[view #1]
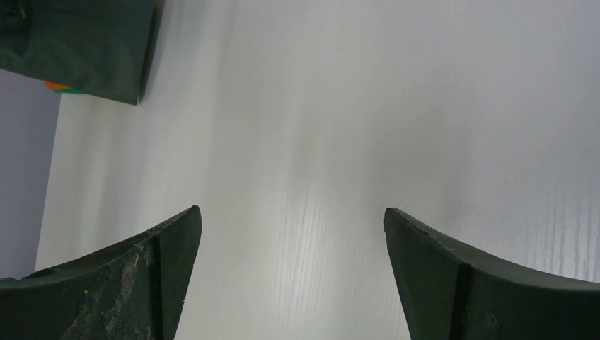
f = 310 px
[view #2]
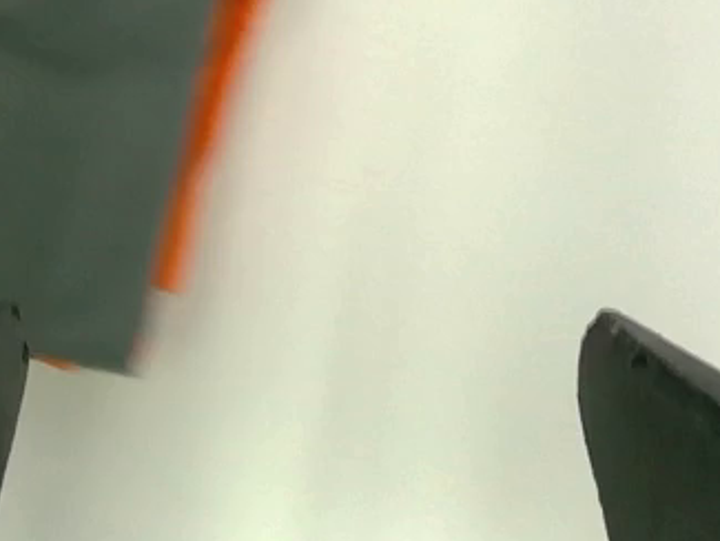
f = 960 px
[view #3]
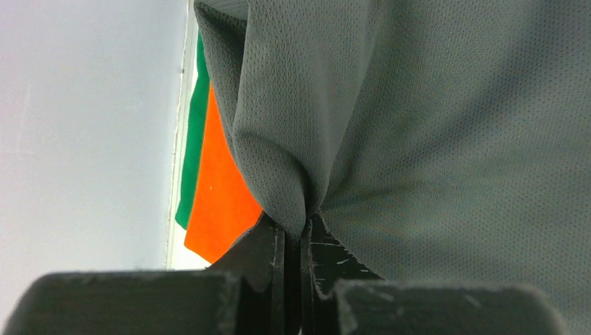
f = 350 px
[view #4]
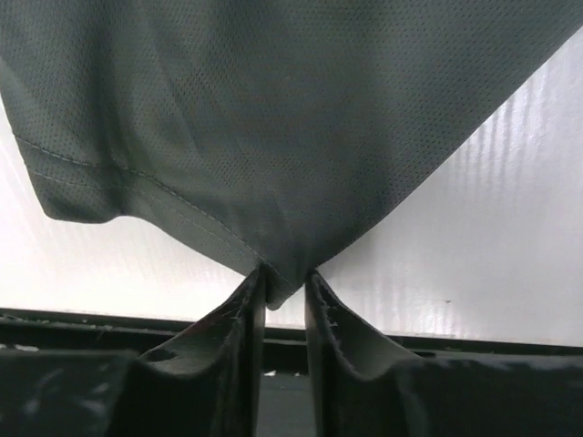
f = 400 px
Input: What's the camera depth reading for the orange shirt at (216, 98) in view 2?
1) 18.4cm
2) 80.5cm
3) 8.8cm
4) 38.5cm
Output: 4) 38.5cm
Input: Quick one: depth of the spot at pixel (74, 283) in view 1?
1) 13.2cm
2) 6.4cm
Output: 2) 6.4cm
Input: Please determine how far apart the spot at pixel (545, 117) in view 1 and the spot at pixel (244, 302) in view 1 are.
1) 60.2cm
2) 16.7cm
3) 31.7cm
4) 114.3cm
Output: 3) 31.7cm
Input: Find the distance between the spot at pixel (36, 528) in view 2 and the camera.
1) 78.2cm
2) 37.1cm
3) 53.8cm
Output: 2) 37.1cm
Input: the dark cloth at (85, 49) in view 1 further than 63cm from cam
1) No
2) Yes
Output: 1) No
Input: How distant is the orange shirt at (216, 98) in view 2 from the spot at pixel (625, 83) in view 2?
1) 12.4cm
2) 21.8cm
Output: 2) 21.8cm
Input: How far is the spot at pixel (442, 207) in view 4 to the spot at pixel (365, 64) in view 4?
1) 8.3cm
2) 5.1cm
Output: 2) 5.1cm
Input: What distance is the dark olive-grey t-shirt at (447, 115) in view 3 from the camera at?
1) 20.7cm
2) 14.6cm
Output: 2) 14.6cm
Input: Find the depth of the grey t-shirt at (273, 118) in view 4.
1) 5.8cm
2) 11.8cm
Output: 2) 11.8cm
